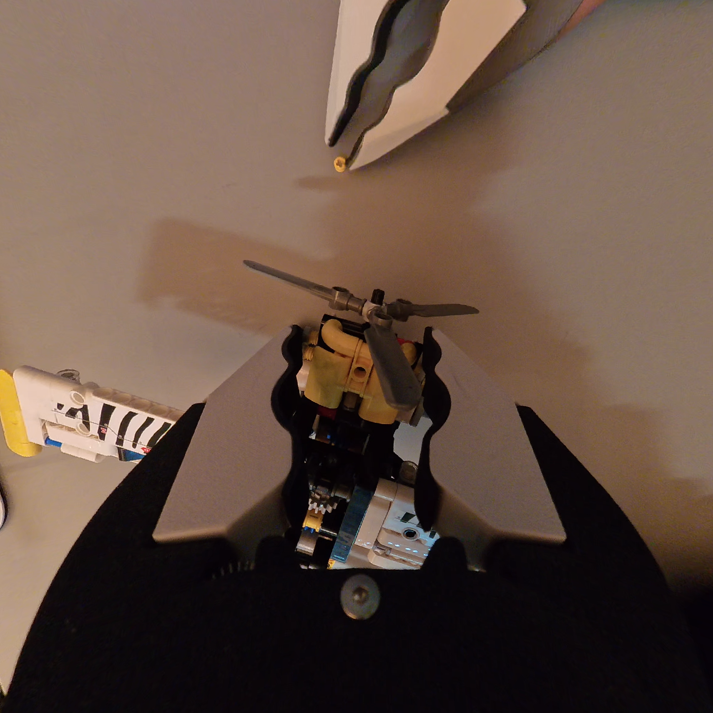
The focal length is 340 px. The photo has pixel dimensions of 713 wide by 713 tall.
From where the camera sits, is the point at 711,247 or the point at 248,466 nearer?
the point at 248,466

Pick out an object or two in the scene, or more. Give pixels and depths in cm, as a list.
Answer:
- grey propeller [388,370]: 10.0 cm
- brick-built toy plane [347,383]: 13.2 cm

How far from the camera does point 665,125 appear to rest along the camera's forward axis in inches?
7.66

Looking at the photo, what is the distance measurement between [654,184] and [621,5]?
0.322ft

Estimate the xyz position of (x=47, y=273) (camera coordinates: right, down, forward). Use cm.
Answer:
(-20.9, -5.6, 23.5)

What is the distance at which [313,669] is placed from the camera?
0.138 ft

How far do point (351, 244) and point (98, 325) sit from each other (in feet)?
0.598

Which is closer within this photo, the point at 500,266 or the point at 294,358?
the point at 294,358

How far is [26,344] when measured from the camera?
24.3 cm

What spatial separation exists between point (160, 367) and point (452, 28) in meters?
0.244

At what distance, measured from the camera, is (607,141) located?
7.80 inches

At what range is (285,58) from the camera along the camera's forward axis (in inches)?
8.18

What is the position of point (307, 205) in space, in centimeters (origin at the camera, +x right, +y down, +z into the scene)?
(-3.1, -9.5, 21.7)

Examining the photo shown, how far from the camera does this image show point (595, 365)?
0.213m

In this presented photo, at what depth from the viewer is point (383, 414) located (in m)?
0.136

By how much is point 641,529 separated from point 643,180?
0.227m

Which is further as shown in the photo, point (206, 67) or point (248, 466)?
point (206, 67)

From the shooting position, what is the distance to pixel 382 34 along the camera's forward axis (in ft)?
0.513
